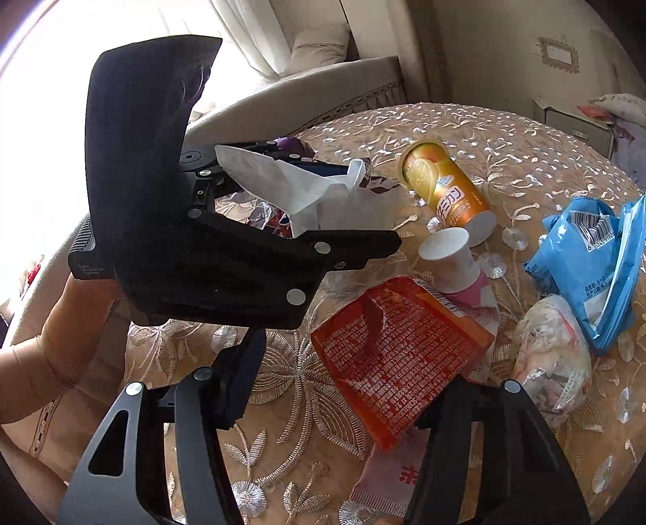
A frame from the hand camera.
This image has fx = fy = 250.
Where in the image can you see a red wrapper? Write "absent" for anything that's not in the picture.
x=396, y=355
